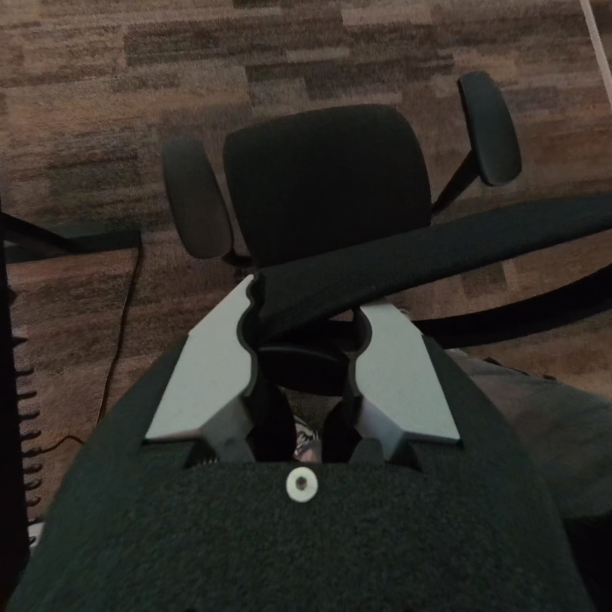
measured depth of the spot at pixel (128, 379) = 1.012m
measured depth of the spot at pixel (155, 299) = 1.046m
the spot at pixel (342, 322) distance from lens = 0.138m
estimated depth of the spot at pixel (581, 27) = 1.312m
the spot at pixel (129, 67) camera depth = 1.127m
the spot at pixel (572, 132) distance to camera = 1.253m
